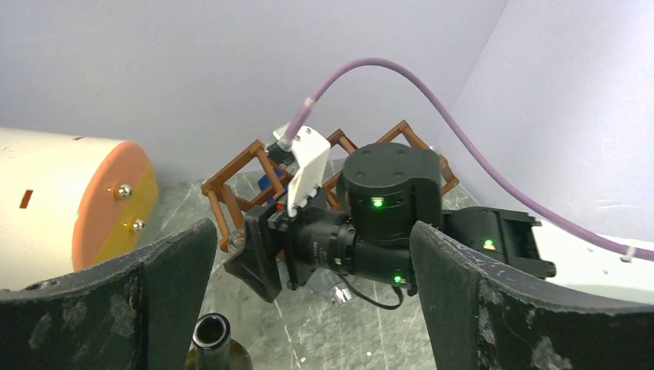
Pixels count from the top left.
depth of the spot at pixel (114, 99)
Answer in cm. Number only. 58.2
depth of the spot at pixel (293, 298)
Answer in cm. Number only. 60.3
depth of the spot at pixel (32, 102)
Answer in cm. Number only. 53.3
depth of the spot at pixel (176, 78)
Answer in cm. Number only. 60.1
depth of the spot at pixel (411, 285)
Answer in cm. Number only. 26.8
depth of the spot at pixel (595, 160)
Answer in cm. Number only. 67.9
